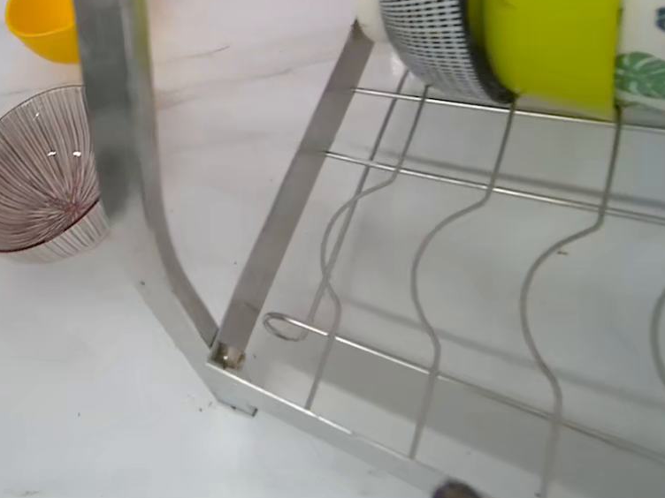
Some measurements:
Now find how far the spot at pixel (230,433) is from the spot at pixel (248,57).
a. 162 mm
b. 241 mm
b
In this picture, how far from the camera is the spot at pixel (83,8)?
a. 144 mm
b. 257 mm
a
From the camera's viewpoint, is the spot at pixel (248,57) closer in than the spot at pixel (277,462)?
a. Yes
b. No
b
Given 200 mm, is the spot at pixel (88,188) nearer the camera than that?
a. No
b. Yes
a
Tell me the distance between the camera and the spot at pixel (299,65).
a. 107 mm
b. 770 mm
c. 400 mm
d. 207 mm
c
Report the depth value at the spot at pixel (230,433).
a. 286 mm
b. 540 mm
a
